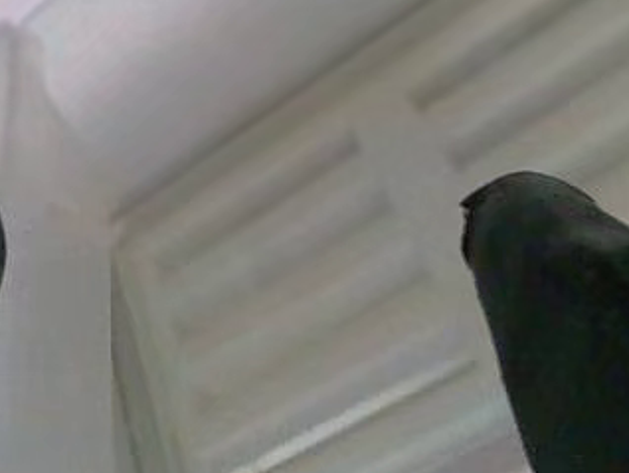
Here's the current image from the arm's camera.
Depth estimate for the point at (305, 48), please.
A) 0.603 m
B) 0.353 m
B
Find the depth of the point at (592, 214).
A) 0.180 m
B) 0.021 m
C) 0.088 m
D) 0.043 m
C
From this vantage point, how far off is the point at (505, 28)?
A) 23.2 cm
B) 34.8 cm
B
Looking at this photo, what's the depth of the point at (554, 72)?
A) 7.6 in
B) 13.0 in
B
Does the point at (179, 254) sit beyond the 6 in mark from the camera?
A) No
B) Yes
B
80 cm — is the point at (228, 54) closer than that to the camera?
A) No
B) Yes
B
